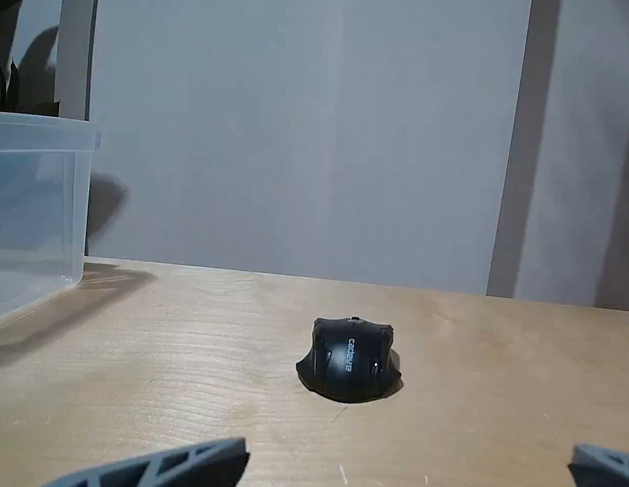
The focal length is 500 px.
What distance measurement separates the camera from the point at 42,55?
1.436m

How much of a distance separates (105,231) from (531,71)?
1484 millimetres

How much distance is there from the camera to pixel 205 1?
5.181ft

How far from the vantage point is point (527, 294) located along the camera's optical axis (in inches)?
64.59

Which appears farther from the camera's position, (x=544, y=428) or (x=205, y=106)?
(x=205, y=106)

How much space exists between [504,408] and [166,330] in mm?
277

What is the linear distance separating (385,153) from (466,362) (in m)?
1.093

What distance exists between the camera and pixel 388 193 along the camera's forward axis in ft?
4.708

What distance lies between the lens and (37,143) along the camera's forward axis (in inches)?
16.65

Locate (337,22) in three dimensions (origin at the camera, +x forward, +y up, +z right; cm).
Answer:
(155.7, 68.5, 6.0)

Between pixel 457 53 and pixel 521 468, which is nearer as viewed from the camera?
pixel 521 468

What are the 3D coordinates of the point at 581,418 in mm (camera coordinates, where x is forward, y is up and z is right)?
(299, -118, 180)

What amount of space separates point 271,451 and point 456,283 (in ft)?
4.199

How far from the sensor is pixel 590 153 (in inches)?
61.51

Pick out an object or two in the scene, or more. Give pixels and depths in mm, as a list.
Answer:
- mouse (349, 369): 322 mm

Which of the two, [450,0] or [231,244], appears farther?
[231,244]

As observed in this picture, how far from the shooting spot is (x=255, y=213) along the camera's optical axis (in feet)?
5.446

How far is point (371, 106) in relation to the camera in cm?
140.5
